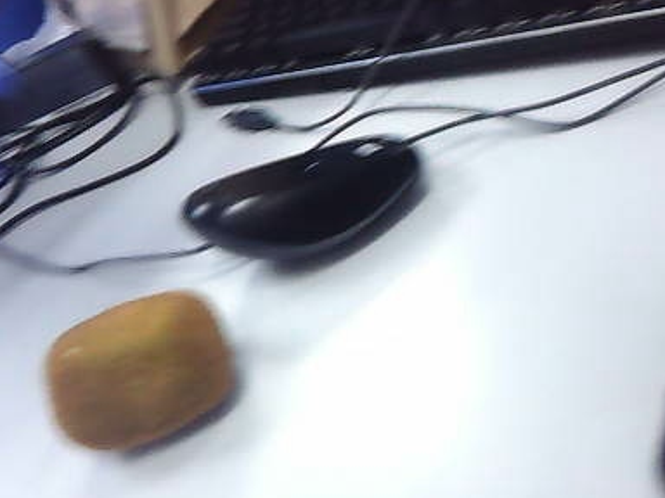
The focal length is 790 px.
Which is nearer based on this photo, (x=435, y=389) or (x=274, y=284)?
(x=435, y=389)

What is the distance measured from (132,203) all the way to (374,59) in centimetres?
16.5

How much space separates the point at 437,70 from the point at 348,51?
5.6cm

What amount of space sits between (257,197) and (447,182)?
93mm

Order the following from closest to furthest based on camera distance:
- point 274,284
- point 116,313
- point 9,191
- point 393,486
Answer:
point 393,486
point 116,313
point 274,284
point 9,191

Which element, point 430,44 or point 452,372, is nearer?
point 452,372

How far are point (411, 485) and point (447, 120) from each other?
0.213 meters

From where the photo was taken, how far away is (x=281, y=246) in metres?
0.337

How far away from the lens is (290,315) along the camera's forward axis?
338 mm

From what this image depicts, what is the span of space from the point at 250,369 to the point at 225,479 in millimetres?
51

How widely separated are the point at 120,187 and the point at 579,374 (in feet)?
1.056

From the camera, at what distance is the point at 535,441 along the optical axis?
0.813 feet

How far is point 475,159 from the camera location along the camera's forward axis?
1.225 ft

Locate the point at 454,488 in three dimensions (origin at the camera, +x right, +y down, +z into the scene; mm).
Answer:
(38, 75, 247)

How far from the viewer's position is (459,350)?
0.945 ft

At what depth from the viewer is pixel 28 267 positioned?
0.456 meters

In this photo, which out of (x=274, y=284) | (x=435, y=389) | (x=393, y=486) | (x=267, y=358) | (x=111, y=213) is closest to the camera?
(x=393, y=486)

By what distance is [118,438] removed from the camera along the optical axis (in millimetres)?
295

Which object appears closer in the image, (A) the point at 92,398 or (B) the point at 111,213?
(A) the point at 92,398

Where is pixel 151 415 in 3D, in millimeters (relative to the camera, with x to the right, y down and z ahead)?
(-66, 61, 291)

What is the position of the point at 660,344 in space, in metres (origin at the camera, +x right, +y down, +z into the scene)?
(0.108, 0.032, 0.257)

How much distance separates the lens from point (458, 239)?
335 mm

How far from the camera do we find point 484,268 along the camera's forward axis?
12.44 inches
